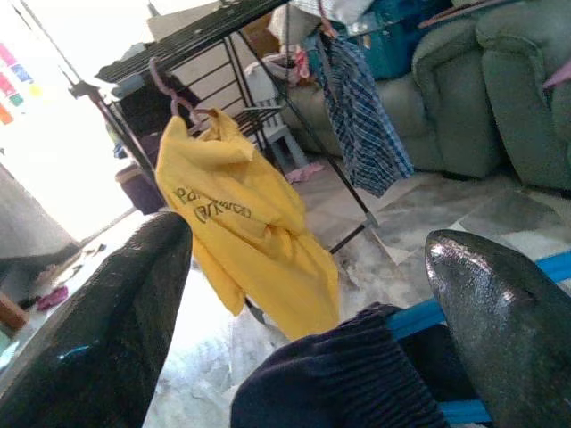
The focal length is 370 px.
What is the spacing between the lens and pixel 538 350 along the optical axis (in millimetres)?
62

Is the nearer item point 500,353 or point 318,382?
point 500,353

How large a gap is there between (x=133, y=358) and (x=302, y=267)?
2.313 ft

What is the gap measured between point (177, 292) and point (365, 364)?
11.9cm

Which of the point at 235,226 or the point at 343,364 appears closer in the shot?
the point at 343,364

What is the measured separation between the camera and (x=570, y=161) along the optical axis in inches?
36.20

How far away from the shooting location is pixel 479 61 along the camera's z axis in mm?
1011

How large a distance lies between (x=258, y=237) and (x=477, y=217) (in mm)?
785

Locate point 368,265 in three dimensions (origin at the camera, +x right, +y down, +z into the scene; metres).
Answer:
(0.260, 0.165, 1.163)

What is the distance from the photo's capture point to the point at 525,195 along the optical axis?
1106 mm

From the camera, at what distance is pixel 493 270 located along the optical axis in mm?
74

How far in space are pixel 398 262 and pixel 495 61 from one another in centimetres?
62.4

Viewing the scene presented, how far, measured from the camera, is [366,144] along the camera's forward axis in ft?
2.768

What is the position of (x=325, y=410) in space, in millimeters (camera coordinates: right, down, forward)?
(18, 95, 172)

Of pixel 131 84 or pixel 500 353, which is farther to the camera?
pixel 131 84

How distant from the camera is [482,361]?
0.076 meters

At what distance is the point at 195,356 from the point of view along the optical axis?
118.6cm
